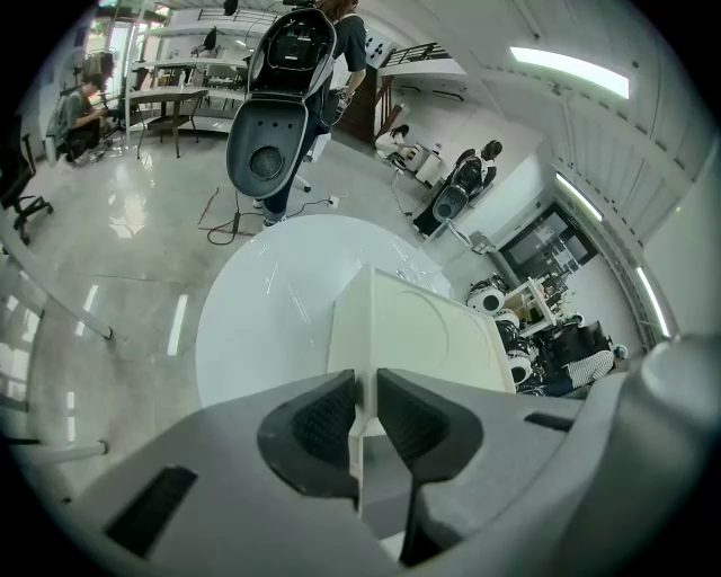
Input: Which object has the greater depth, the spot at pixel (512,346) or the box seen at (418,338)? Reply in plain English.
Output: The spot at pixel (512,346) is further away.
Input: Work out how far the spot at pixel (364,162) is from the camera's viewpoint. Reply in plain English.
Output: It's 108.1in away.
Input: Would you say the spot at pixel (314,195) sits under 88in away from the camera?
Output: Yes.
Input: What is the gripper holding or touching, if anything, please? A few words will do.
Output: The edge of a white, box-like object
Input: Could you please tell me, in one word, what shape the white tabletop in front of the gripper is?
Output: Round
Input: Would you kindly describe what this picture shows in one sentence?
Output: A fisheye view from a gripper shows a white, box-like object at a white table in a bright workshop, with several people and various equipment in the background.
